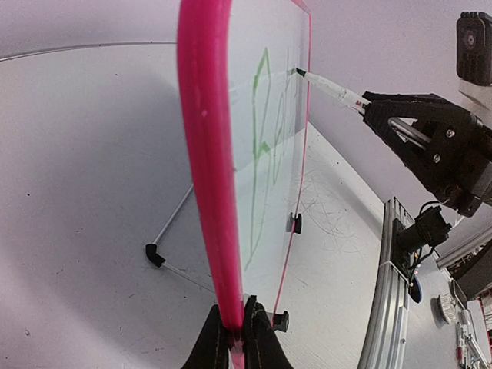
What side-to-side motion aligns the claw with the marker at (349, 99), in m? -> Right: 0.075 m
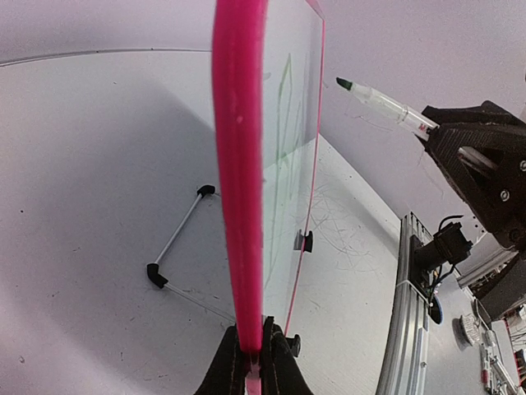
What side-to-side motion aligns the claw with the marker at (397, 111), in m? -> Right: 0.065 m
